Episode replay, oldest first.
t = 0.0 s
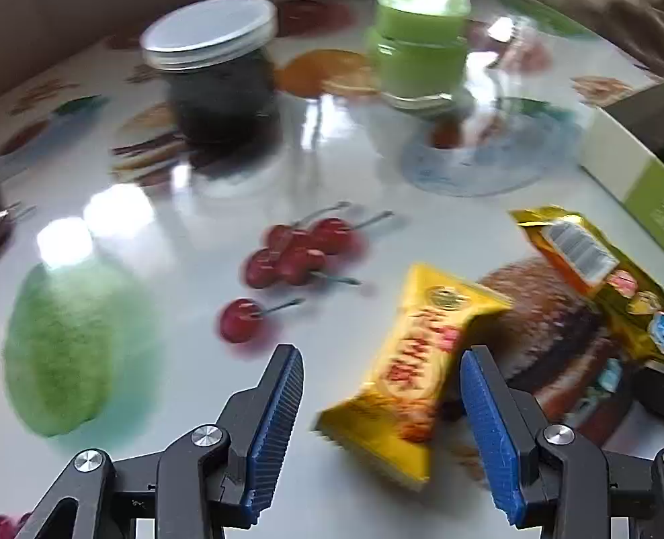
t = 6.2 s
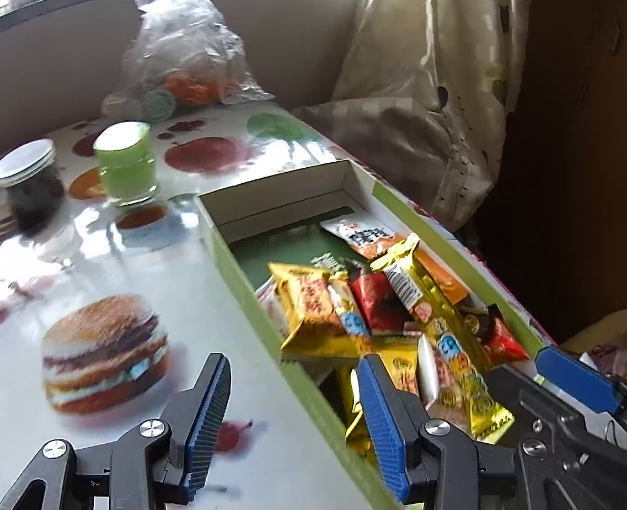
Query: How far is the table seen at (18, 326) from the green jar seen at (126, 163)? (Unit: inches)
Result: ~6.3 inches.
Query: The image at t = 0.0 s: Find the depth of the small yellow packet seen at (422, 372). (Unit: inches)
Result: ~4.7 inches.
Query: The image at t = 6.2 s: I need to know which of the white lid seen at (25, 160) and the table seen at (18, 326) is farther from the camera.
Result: The white lid.
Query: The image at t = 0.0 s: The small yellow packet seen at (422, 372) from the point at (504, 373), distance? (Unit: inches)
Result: ~1.5 inches.
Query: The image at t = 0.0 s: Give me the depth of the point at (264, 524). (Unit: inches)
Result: ~4.5 inches.
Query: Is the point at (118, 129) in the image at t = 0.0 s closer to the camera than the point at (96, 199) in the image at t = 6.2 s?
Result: Yes.
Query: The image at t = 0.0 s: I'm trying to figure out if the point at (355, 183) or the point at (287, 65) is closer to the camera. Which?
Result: The point at (355, 183).
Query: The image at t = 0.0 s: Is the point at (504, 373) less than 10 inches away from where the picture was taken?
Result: Yes.
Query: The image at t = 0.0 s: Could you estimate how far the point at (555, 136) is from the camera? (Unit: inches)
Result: ~8.0 inches.
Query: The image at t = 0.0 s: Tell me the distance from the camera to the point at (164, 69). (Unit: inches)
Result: ~6.8 inches.
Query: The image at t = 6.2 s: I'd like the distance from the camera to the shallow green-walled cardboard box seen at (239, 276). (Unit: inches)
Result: ~7.5 inches.
